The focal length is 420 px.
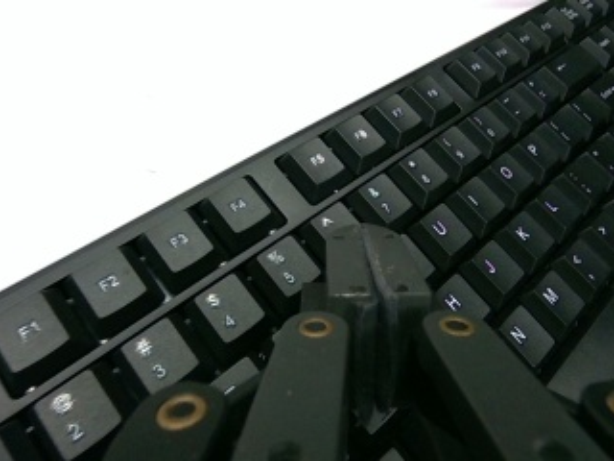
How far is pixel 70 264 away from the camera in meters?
0.104

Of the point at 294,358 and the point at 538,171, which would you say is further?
the point at 538,171

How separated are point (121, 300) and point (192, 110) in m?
0.085

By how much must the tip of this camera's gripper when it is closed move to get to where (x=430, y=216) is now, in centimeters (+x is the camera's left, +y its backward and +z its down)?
(-2.4, -1.5, -1.2)

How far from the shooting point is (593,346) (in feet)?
0.391

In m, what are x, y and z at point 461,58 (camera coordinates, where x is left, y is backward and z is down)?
(-0.062, -0.164, -0.069)

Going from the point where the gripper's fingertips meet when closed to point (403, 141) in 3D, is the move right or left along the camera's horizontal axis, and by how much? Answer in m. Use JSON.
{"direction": "right", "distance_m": 0.018}

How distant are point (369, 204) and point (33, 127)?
0.378 feet

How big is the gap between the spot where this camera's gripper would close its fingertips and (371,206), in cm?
1.9

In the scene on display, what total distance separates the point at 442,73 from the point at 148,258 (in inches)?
5.02

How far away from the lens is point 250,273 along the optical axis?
0.112 metres

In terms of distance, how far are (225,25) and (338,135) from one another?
0.289 feet

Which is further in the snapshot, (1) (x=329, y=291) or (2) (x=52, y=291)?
(2) (x=52, y=291)

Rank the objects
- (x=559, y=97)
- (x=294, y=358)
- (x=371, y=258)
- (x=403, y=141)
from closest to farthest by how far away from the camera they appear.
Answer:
(x=294, y=358) < (x=371, y=258) < (x=403, y=141) < (x=559, y=97)

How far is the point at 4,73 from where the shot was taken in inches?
5.96

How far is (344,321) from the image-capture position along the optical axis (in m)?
0.071

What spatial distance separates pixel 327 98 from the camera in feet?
0.566

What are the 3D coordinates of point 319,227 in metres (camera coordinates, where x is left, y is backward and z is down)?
(-0.004, -0.119, -0.001)

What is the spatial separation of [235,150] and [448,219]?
3.10 inches

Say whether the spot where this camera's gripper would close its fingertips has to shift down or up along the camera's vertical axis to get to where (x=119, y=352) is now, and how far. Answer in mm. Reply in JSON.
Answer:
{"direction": "down", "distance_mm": 20}

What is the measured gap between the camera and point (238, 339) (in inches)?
3.99

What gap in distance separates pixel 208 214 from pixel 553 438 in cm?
9.4

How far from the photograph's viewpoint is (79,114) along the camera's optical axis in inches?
5.86

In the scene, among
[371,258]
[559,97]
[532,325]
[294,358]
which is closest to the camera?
[294,358]

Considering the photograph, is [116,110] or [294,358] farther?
[116,110]

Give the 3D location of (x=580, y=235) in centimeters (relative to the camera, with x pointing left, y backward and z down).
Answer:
(-9.4, -13.8, 0.2)

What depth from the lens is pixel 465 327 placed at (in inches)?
2.71
